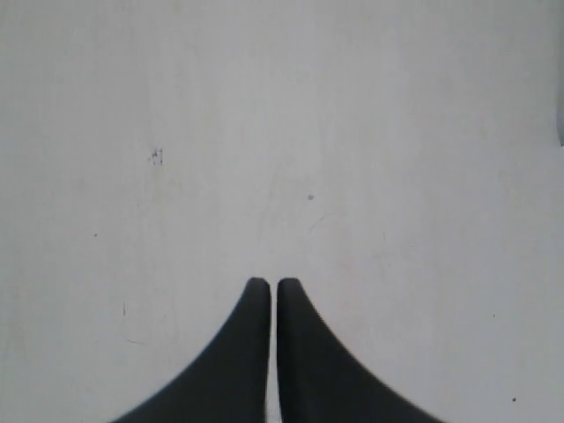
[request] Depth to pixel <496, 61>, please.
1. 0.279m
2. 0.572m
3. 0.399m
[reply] 3. 0.399m
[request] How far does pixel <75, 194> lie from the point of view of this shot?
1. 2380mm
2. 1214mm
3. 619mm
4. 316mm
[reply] 4. 316mm
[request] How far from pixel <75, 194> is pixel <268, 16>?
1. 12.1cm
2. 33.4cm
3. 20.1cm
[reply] 3. 20.1cm
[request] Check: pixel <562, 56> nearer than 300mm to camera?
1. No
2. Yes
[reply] 1. No
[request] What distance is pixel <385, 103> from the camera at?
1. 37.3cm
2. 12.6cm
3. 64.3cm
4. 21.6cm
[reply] 1. 37.3cm
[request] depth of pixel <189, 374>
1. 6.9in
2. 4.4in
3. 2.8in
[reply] 3. 2.8in
